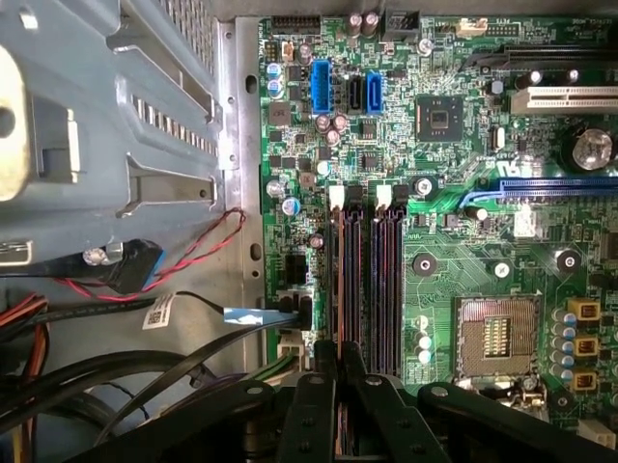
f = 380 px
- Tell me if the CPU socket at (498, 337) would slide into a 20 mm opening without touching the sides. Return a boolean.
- False
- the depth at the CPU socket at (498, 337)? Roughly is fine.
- 8 in.
